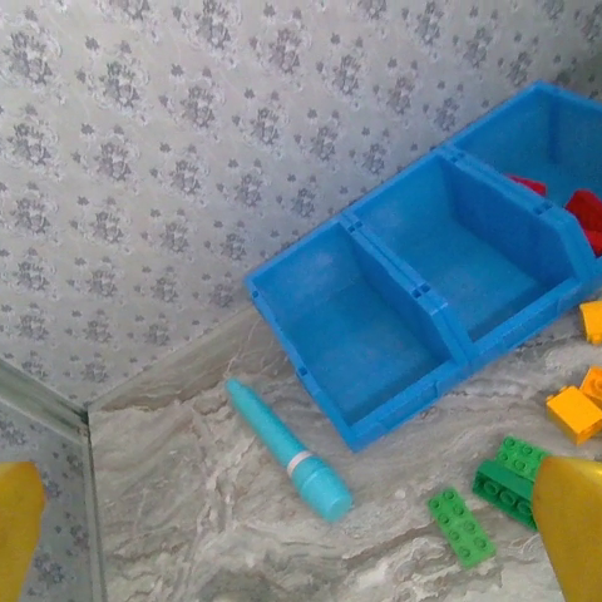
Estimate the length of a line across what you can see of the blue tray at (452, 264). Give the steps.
Physical span ≈ 25.1 cm
Edge pixels: (421, 159), (537, 330)
Apparent span = √((537 - 421)² + (330 - 159)²) = 207 px
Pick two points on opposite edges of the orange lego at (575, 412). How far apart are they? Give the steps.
Physical span ≈ 3.7 cm
Edge pixels: (559, 426), (590, 400)
Apparent span = √((590 - 559)² + (426 - 400)²) = 40 px
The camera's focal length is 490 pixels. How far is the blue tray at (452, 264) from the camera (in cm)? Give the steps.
Depth = focal length × physical span / apparent span = 490 × 25.1 / 207 = 59.4 cm
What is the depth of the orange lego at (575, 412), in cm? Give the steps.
Depth = focal length × physical span / apparent span = 490 × 3.7 / 40 = 45.3 cm
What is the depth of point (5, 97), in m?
0.487
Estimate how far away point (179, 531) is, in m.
0.584
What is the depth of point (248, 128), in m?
0.596
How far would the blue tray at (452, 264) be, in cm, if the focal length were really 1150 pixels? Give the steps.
Depth = focal length × physical span / apparent span = 1150 × 25.1 / 207 = 139.4 cm
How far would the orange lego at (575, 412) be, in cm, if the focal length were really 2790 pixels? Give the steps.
Depth = focal length × physical span / apparent span = 2790 × 3.7 / 40 = 258.1 cm
